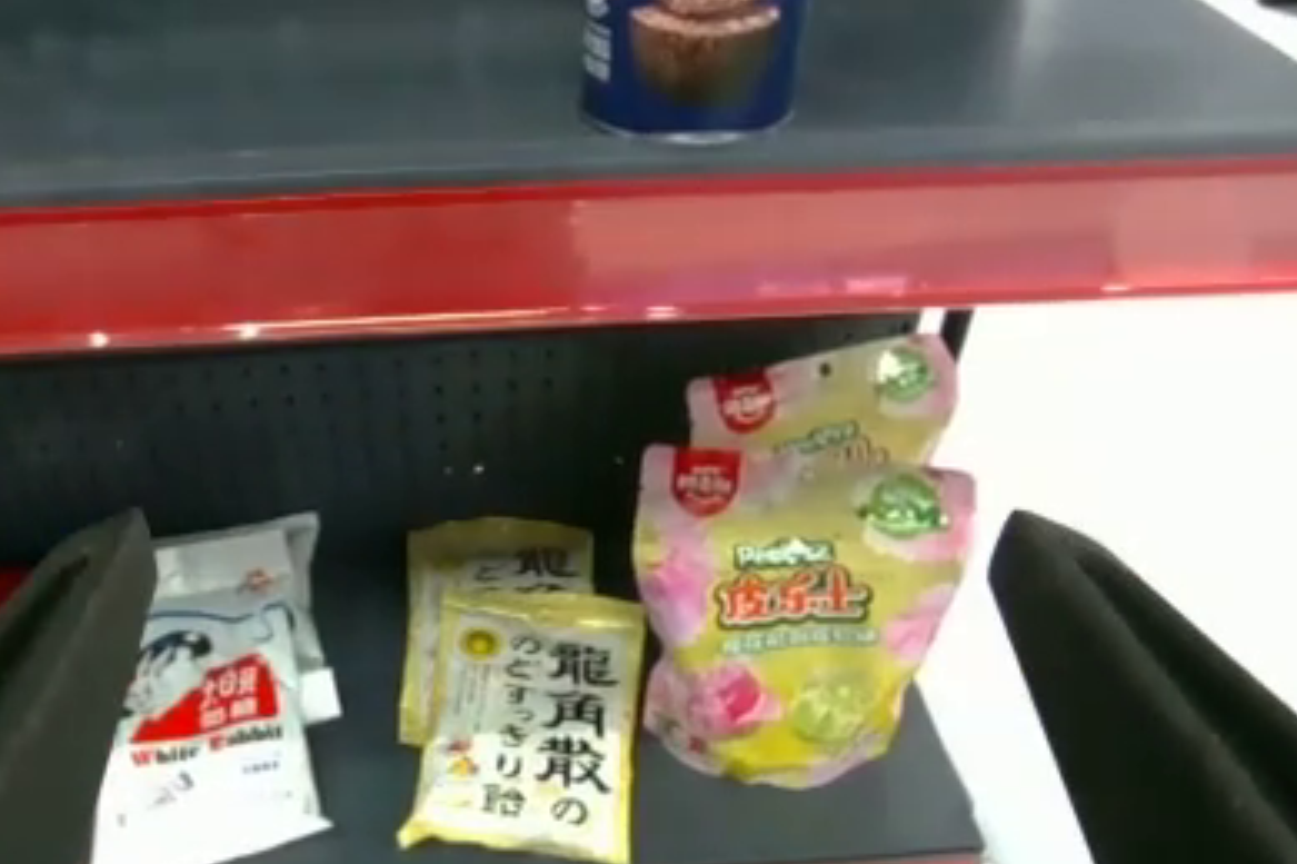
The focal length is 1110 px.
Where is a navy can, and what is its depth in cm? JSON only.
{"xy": [688, 55], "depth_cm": 31.4}
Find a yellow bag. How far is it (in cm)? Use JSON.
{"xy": [538, 738], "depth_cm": 66.6}
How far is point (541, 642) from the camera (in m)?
0.718
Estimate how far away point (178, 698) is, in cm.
67.0
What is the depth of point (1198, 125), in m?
0.330
